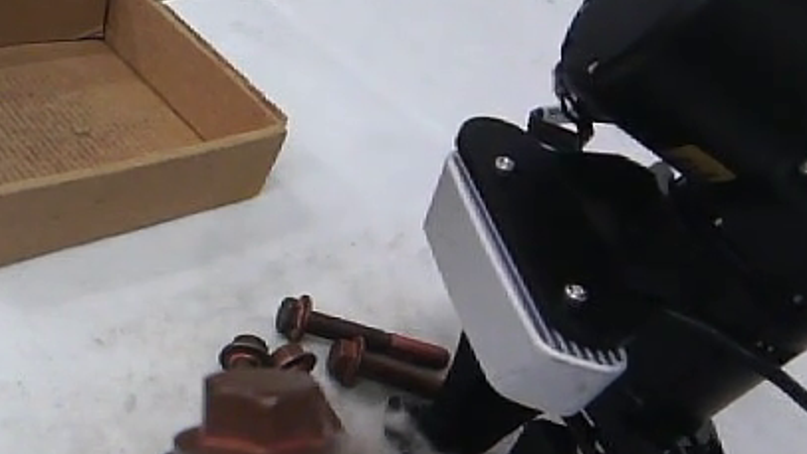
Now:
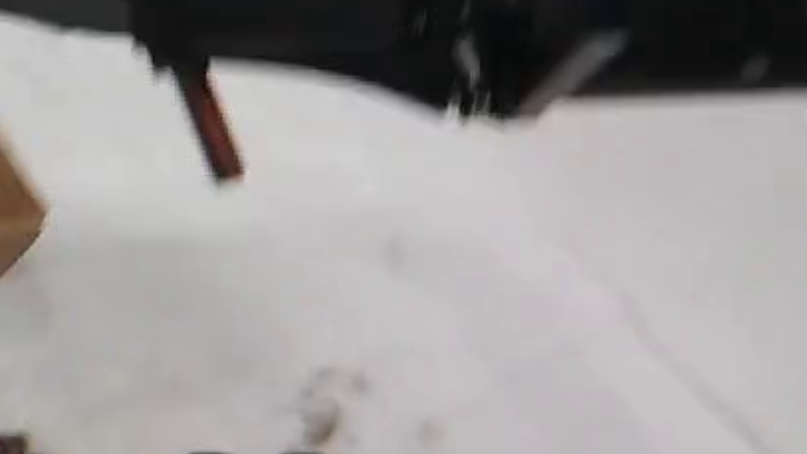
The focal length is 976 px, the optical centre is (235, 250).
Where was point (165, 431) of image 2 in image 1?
[424, 292]
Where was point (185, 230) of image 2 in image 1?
[412, 131]
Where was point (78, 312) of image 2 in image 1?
[331, 208]
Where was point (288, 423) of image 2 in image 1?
hidden
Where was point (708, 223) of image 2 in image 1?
out of view
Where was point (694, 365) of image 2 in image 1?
out of view
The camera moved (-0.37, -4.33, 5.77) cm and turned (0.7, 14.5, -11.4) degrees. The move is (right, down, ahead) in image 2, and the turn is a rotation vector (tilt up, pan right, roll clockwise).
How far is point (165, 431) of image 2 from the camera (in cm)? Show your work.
Match in image 1: (424, 292)
Lens distortion: small
Without the rotation = (424, 292) rotated by (-0.7, -14.5, 11.4) degrees = (163, 315)
Disparity in y = 315 - 431 = -116 px
Pixels from centre = 315 - 250 = 65 px
Depth = (focal length × move down - pixels from centre × move ahead) / disparity = (976 × (-4.33) - 65 × 5.77) / (-116) = (-4226.08 - 375.05) / (-116) = -4601.13 / (-116) = 39.7 cm
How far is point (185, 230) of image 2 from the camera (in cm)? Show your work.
Match in image 1: (412, 131)
Lens distortion: small
Without the rotation = (412, 131) rotated by (-0.7, -14.5, 11.4) degrees = (183, 157)
Disparity in y = 157 - 230 = -73 px
Pixels from centre = 157 - 250 = -93 px
Depth = (focal length × move down - pixels from centre × move ahead) / disparity = (976 × (-4.33) - (-93) × 5.77) / (-73) = (-4226.08 - (-536.61)) / (-73) = -3689.47 / (-73) = 50.5 cm
